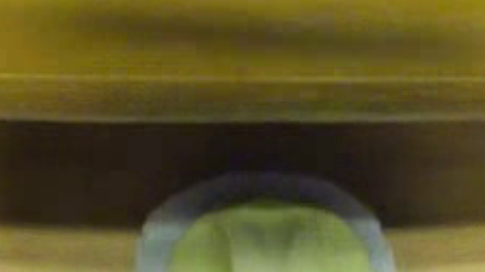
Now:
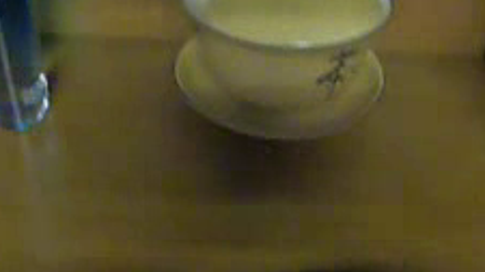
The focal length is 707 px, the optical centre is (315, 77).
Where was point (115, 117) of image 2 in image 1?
out of view
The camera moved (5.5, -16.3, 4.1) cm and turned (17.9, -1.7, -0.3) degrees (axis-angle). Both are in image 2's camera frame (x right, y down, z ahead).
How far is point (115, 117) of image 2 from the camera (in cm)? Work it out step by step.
Same point in image 1: out of view, so can't triangulate
Depth by eye ≈ 31.0 cm
